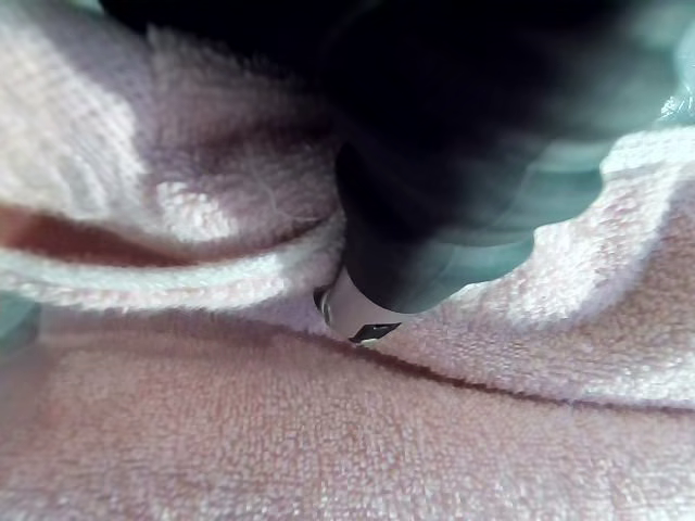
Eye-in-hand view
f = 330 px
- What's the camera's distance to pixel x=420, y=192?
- 6.4 cm
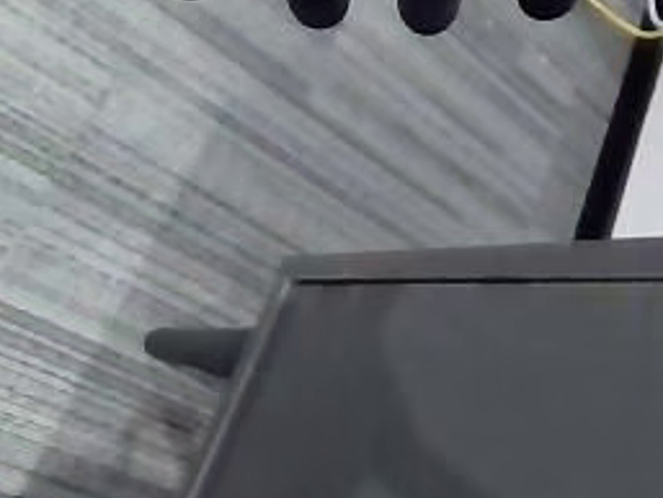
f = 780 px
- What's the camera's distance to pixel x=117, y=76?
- 63.3 cm
